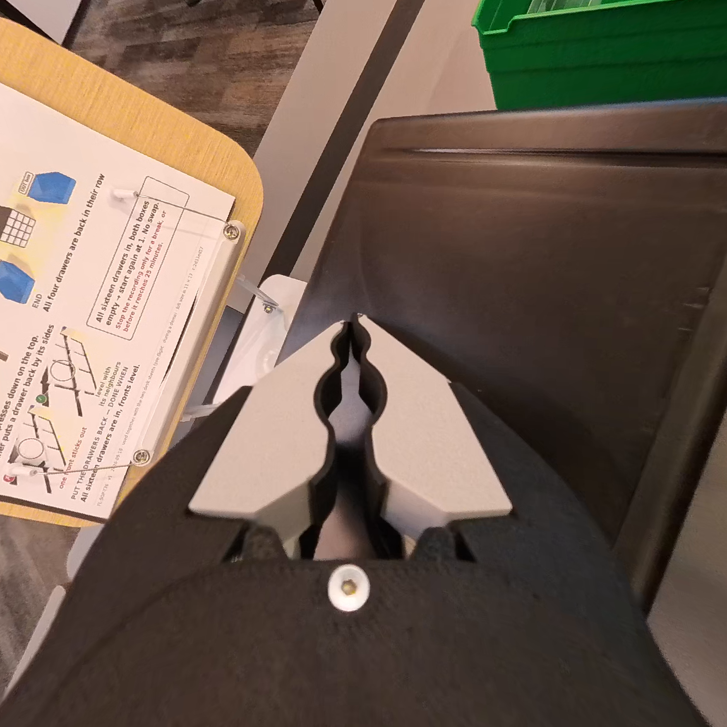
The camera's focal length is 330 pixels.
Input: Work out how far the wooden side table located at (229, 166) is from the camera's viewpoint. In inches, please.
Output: 10.6
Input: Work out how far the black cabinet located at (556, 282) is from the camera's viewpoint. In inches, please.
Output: 4.7
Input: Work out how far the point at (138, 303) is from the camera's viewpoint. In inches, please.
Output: 10.1
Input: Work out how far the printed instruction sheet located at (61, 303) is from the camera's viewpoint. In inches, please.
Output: 9.5
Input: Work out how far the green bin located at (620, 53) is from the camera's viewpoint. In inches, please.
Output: 10.7
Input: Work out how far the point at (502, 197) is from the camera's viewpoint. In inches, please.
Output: 5.2
